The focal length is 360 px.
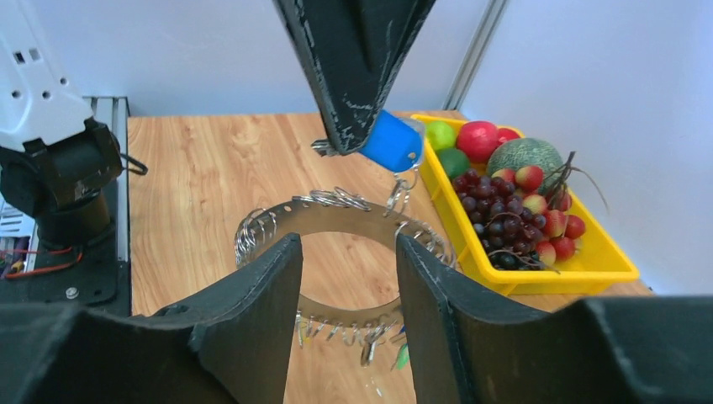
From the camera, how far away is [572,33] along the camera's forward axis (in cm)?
65.7

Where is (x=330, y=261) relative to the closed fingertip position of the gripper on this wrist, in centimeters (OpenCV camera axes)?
(-2.2, 6.1, 31.8)

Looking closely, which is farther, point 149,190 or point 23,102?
point 149,190

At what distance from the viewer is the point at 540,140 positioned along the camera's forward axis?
585 mm

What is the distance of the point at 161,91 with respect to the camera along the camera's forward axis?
63.8cm

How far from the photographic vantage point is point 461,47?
2.718 feet

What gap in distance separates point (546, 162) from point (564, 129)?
187 millimetres

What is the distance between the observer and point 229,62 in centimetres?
65.0

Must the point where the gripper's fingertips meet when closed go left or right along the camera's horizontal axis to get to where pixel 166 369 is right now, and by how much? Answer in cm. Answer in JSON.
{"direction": "left", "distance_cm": 2.0}

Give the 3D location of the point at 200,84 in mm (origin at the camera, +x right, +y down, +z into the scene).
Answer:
(-278, -211, 656)

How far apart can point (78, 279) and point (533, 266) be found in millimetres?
528

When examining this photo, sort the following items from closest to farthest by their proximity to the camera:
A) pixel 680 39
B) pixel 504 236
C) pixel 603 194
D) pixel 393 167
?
pixel 393 167 < pixel 504 236 < pixel 680 39 < pixel 603 194

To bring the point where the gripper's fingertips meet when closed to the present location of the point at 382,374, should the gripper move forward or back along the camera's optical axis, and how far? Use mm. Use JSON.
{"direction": "forward", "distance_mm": 226}

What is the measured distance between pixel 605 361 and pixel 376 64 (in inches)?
5.00

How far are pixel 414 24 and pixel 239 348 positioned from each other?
0.12 metres

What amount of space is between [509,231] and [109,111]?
2.105 feet

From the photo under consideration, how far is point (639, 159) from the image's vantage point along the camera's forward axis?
0.58 metres

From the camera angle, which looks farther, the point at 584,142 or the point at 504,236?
the point at 584,142

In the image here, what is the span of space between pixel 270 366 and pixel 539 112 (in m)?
0.79

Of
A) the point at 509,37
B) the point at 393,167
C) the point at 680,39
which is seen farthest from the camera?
the point at 509,37

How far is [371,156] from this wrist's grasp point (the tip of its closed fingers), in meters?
0.04

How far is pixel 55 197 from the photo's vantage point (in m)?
0.31

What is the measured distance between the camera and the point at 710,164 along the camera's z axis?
51.0 cm

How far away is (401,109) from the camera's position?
0.88 metres

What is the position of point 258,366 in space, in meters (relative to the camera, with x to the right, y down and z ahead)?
(-0.022, 0.038, 0.082)

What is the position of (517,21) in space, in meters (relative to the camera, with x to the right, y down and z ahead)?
(0.345, -0.374, 0.749)

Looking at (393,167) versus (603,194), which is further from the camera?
(603,194)
